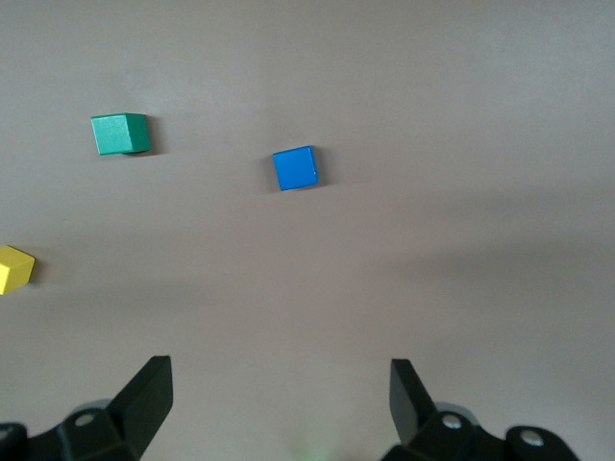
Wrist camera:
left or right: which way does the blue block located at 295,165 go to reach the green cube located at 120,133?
left
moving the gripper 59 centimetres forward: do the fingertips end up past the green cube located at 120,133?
yes
